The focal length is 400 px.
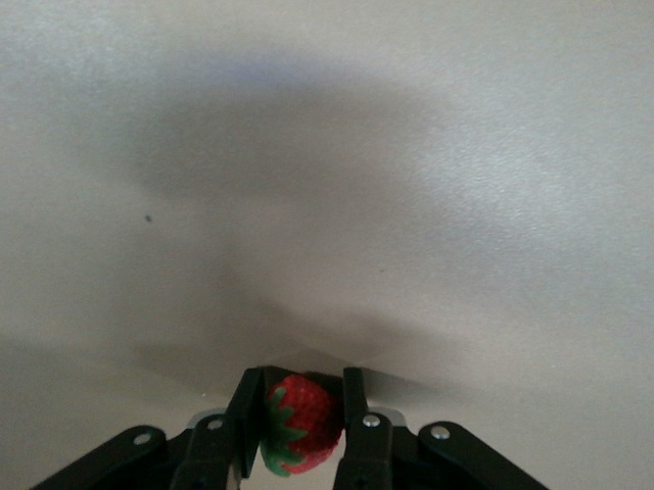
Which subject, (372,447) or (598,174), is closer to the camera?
(372,447)

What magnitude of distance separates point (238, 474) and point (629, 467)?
6.01 inches

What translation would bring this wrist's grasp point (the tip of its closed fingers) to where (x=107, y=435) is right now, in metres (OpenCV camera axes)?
(-0.084, 0.021, 0.003)

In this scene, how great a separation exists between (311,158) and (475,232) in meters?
0.063

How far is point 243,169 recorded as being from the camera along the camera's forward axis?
13.7 centimetres

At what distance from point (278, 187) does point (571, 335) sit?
0.120m

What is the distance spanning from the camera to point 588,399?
150mm

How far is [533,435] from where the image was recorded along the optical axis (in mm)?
155

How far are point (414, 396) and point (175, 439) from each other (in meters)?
0.087

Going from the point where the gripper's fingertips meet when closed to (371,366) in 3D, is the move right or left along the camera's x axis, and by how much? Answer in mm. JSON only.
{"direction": "right", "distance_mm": 27}

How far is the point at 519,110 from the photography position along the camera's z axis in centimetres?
12.8

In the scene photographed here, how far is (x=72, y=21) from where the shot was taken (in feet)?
0.423

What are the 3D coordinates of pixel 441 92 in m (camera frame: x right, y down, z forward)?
(0.037, -0.050, 0.128)

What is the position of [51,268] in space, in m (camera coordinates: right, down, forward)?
(-0.107, 0.009, 0.150)

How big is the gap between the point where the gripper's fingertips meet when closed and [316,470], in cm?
3.4

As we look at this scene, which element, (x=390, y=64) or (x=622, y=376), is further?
(x=622, y=376)

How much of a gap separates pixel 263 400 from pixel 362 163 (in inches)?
3.76

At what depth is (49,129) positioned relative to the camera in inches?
5.42

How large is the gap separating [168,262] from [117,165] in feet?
0.127

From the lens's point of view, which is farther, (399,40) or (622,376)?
(622,376)

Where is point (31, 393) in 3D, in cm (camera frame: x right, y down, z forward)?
(-12.5, 6.2, 16.4)

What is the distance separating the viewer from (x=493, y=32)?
0.123m

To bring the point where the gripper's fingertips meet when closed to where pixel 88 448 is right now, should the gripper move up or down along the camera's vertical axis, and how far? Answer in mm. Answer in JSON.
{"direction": "down", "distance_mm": 28}

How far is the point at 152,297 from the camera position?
0.494 ft

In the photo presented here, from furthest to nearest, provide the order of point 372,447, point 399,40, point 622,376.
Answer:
1. point 622,376
2. point 399,40
3. point 372,447

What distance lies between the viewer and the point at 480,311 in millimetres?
144

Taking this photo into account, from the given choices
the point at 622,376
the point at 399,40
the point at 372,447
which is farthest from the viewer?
the point at 622,376
